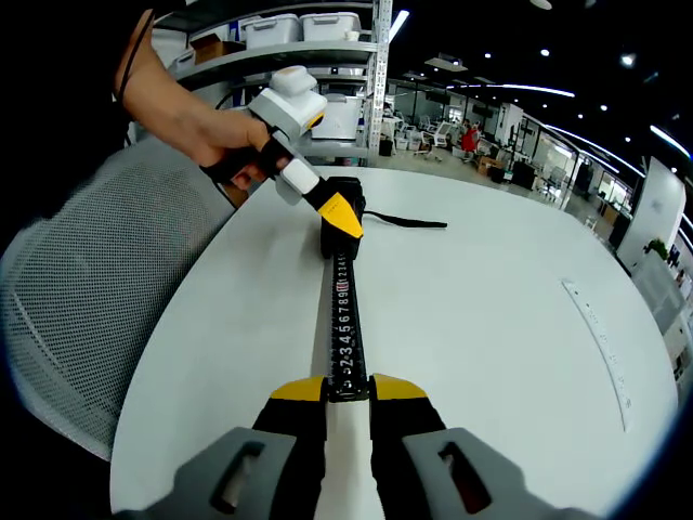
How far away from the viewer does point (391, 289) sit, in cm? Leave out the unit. 24.5
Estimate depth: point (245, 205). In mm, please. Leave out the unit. 388
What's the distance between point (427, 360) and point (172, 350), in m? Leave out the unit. 0.238
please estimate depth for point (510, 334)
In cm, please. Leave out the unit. 20.0
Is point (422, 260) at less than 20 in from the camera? Yes
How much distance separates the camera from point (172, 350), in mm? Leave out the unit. 160
